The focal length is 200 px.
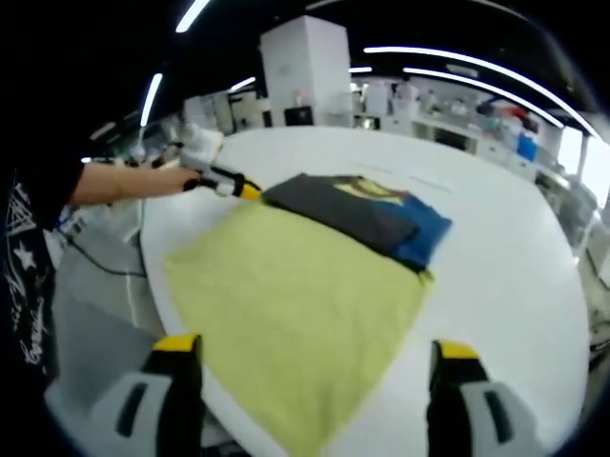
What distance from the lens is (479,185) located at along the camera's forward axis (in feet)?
1.378

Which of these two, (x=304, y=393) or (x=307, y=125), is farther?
(x=307, y=125)

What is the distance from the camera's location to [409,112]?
1.794 meters

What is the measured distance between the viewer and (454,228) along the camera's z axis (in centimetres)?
28.8

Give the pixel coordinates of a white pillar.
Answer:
(305,67)

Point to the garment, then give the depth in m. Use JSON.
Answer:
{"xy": [353, 214], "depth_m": 0.327}

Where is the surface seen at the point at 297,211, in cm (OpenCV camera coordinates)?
(-2.6, -6.1, 35.0)

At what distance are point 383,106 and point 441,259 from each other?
249.0 centimetres

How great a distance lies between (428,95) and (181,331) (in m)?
6.618

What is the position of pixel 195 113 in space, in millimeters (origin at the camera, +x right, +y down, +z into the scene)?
(-3384, -3860, 4119)

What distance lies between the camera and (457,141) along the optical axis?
2.162 meters

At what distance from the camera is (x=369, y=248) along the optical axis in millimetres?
270

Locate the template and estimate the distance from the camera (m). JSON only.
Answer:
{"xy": [286, 295], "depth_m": 0.225}

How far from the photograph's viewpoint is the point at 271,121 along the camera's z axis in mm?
2992

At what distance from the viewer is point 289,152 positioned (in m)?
0.700

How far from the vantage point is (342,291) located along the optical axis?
222 millimetres

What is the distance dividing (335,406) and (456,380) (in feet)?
0.383

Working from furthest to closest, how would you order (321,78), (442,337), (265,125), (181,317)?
1. (265,125)
2. (321,78)
3. (181,317)
4. (442,337)

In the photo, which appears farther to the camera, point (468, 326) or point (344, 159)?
point (344, 159)

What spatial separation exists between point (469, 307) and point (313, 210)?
28.6 cm
